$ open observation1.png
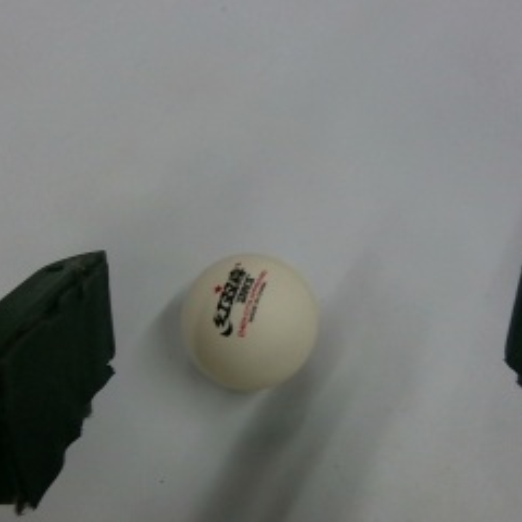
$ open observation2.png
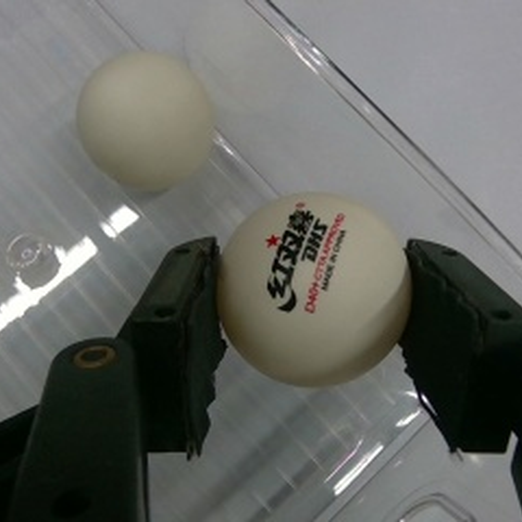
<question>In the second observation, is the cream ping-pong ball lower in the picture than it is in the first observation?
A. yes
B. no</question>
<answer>B.</answer>
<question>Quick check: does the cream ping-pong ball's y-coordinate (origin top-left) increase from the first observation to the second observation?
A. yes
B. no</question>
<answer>B.</answer>
